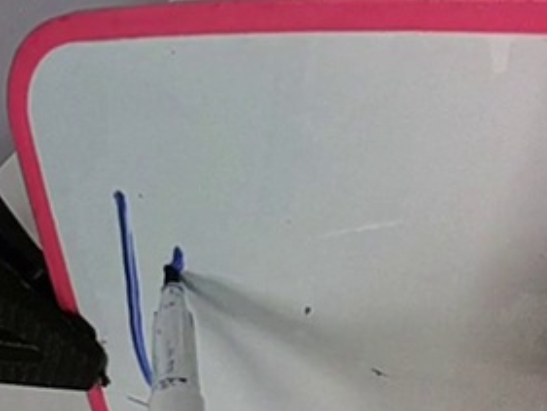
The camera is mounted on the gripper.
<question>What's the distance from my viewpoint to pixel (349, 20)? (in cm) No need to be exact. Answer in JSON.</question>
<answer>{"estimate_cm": 10}</answer>
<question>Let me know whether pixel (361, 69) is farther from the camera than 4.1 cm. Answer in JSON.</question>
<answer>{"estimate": true}</answer>
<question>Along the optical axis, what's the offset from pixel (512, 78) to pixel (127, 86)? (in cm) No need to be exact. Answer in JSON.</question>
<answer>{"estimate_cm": 3}</answer>
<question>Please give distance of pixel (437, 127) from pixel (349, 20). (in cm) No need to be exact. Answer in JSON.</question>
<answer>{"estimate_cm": 2}</answer>
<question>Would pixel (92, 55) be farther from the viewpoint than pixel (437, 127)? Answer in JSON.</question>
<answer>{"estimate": true}</answer>
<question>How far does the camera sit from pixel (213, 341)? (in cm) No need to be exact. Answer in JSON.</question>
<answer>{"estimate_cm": 15}</answer>
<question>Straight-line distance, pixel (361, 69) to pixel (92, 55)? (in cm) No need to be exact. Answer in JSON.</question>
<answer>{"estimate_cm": 5}</answer>
